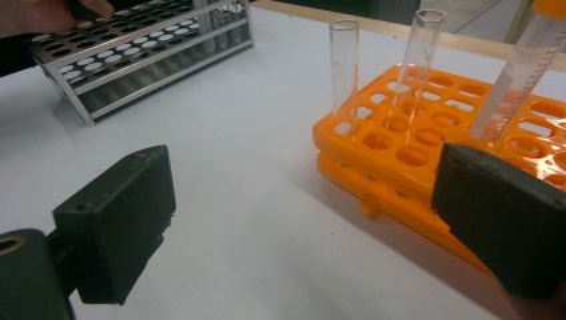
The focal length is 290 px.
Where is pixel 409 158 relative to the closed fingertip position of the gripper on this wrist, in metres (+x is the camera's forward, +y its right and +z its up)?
(0.056, 0.065, 0.008)

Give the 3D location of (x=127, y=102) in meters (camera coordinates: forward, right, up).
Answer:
(0.328, -0.176, 0.066)

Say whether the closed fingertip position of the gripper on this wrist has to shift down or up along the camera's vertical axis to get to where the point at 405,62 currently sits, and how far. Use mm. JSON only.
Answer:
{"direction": "up", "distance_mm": 61}

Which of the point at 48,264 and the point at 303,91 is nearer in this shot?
the point at 48,264

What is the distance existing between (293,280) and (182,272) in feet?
0.228

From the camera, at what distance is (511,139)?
16.8 cm

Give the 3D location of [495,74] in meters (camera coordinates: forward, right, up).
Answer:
(0.309, 0.229, 0.092)

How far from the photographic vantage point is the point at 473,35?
1965 mm

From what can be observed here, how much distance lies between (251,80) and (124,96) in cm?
14.5

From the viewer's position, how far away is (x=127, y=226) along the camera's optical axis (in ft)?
0.226

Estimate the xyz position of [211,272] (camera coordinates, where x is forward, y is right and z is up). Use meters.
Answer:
(0.178, -0.044, -0.070)

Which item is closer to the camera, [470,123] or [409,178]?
[409,178]

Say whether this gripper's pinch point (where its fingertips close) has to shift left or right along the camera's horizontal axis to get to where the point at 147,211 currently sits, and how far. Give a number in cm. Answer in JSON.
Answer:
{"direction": "left", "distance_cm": 4.5}

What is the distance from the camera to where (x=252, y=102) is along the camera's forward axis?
31.6 cm

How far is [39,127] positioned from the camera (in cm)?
32.3

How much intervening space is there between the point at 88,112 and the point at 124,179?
29.3cm

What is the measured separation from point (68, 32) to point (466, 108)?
0.401 m

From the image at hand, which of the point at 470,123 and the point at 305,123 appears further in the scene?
the point at 305,123

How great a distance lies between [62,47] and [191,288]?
0.920 feet

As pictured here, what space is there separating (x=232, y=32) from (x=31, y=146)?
0.886ft

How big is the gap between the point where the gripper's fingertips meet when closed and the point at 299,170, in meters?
0.123

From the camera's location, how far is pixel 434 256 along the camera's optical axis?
0.172 metres

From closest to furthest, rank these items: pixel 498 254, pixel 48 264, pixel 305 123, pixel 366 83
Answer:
pixel 48 264 → pixel 498 254 → pixel 305 123 → pixel 366 83

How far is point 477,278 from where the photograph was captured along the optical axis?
6.32 inches

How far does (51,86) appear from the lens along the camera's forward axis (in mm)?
398

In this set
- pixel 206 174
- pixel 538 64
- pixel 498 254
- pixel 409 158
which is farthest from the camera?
pixel 206 174

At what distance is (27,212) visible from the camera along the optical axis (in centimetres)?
23.0
